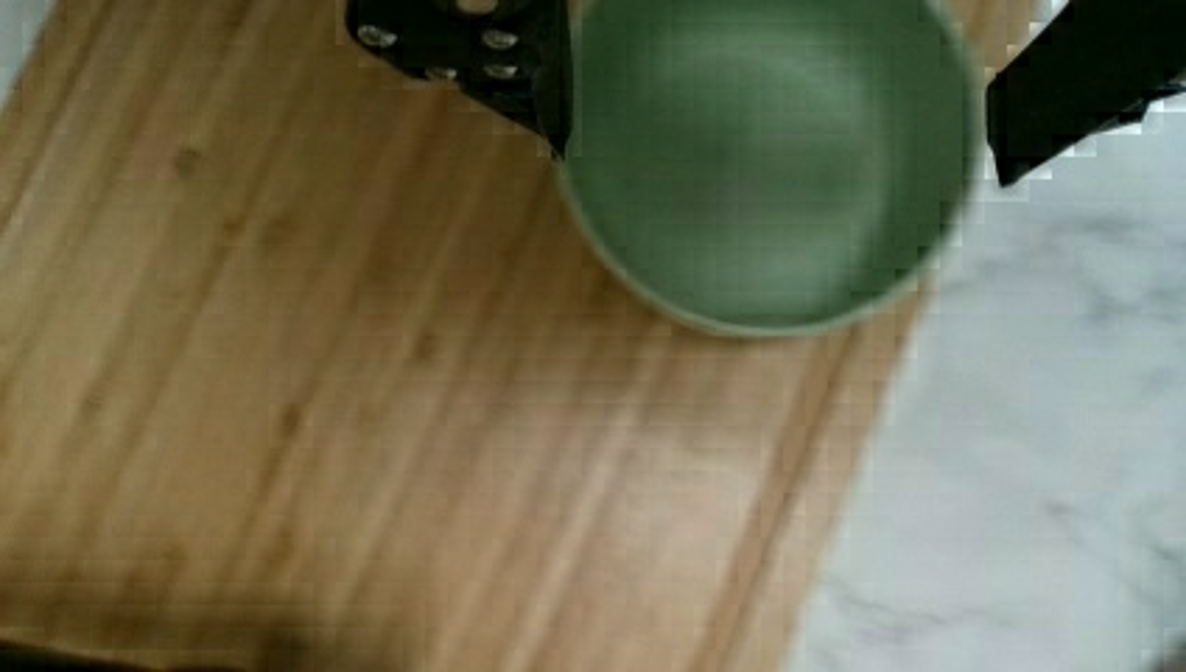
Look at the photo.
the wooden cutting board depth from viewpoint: 27.6 centimetres
